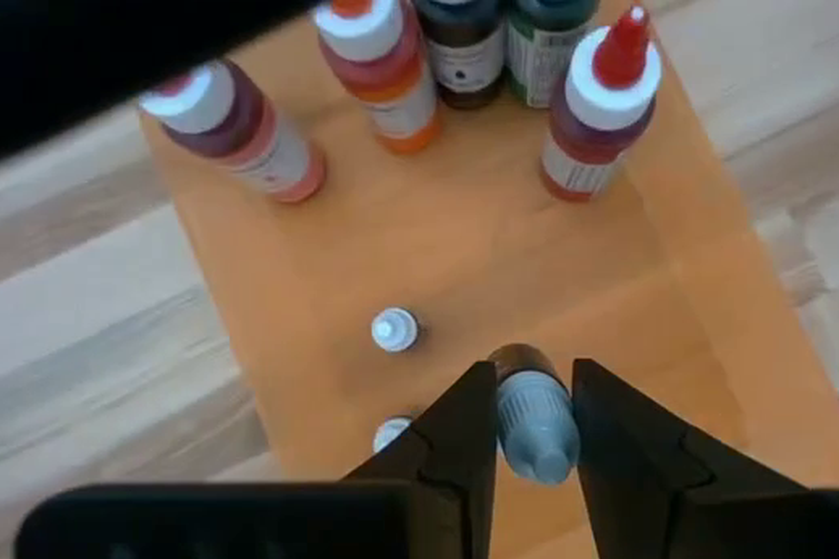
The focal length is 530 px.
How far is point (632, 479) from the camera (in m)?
0.067
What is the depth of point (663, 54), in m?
0.253
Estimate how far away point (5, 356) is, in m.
0.255
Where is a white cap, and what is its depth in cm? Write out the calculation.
Position in the image: (191, 110)
Edge pixels: (160, 120), (234, 84)
Span in the image = √((234 - 160)² + (120 - 84)²) = 82 px
True span ≈ 2.5 cm
Depth = focal length · true span / span in the image = 530 · 2.5 / 82 = 16.2 cm
